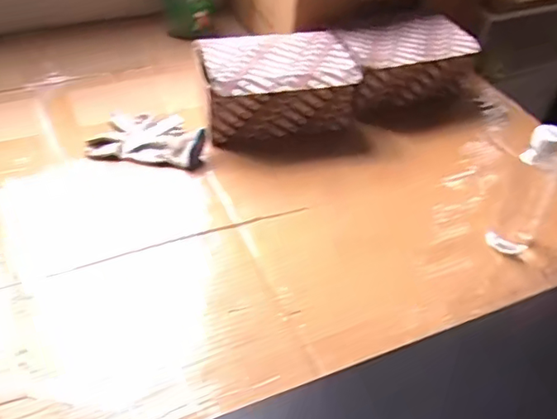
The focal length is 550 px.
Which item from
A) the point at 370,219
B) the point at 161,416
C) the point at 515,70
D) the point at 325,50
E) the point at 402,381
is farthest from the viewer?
the point at 515,70

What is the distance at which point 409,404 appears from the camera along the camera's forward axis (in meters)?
0.62

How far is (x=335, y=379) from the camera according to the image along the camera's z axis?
650 mm

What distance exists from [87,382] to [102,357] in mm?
33

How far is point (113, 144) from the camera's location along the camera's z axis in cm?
83.3

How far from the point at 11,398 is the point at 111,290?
0.554 feet

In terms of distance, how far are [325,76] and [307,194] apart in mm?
183

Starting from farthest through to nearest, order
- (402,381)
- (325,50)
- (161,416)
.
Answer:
(325,50) → (402,381) → (161,416)

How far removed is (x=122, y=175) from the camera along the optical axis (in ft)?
2.63

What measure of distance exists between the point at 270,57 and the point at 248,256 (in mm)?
352

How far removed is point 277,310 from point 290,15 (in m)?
0.56

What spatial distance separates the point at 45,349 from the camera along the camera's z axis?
1.951 ft

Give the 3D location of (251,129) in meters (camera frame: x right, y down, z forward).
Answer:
(-0.043, -0.127, 0.868)

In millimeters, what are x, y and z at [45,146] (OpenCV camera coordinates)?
(-353, -94, 825)

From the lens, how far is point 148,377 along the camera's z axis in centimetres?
57.5

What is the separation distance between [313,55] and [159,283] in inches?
17.70

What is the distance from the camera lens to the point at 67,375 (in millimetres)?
570

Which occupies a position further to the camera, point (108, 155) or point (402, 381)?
point (108, 155)

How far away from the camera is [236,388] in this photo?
1.885 ft

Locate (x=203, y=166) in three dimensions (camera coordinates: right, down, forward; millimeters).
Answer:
(-117, -68, 852)

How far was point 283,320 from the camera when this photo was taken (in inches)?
25.13

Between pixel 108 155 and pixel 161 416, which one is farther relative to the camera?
pixel 108 155
